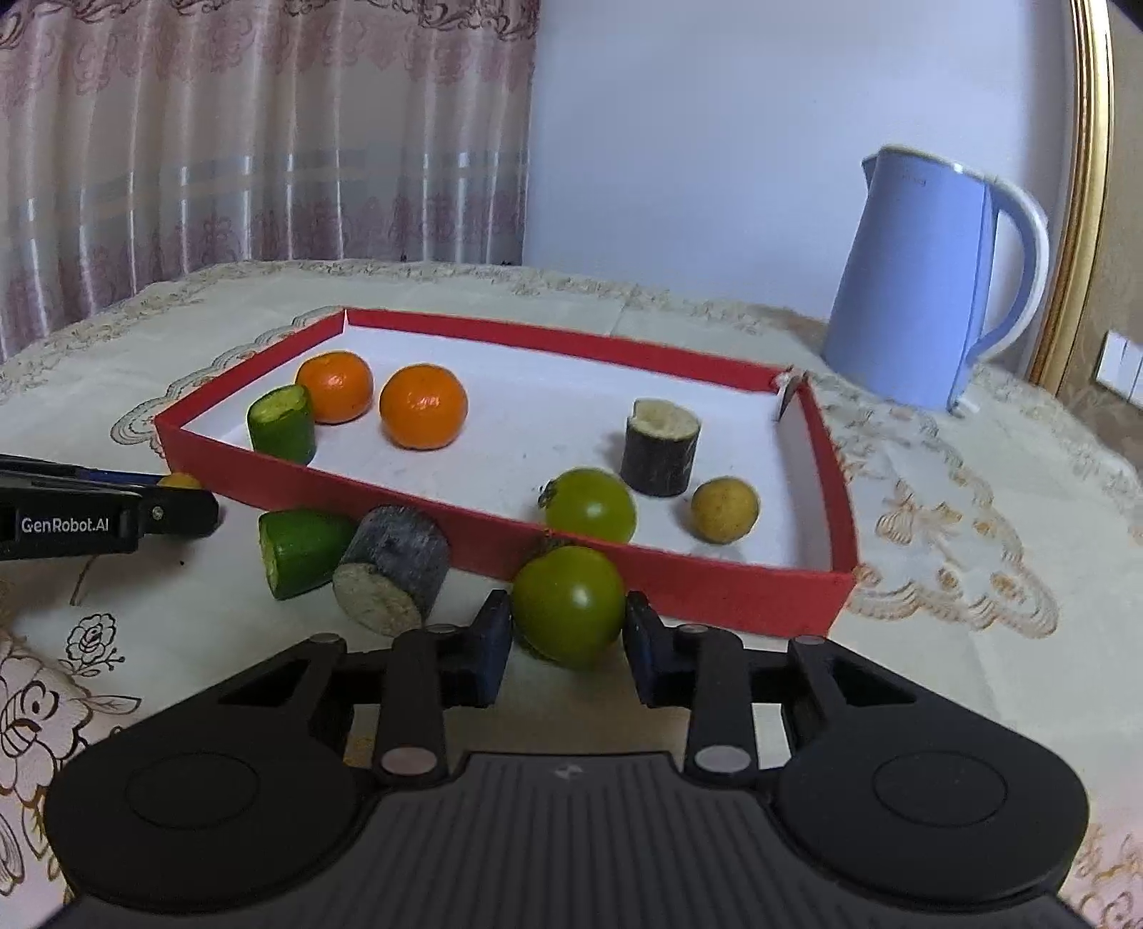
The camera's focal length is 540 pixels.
Operator: Assuming they are the same real size, which would fill more of this camera's frame, the blue kettle or the cucumber stub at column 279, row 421?
Robot: The cucumber stub.
Operator: If the green tomato at column 569, row 598's image x-coordinate (increasing rightward) were mistakenly reported using the blue kettle's, would the value be too small or too large?
Robot: Too large.
Operator: If I exchange the positions of the small yellow fruit at column 724, row 507 and the cucumber stub, which way does the small yellow fruit at column 724, row 507 travel in this photo, right or left?
Robot: Left.
Operator: To set a sponge in the opposite half of the image from the cucumber stub, should the robot put it in the right or left half?
Robot: Right.
Operator: Were the blue kettle and the green tomato at column 569, row 598 swapped, would the camera then see the blue kettle to the right or left of the green tomato at column 569, row 598?
Robot: Left.
Operator: If a grayscale depth render shows close things white and distant things black, which would be blacker, the cucumber stub or the blue kettle?
Robot: The blue kettle.
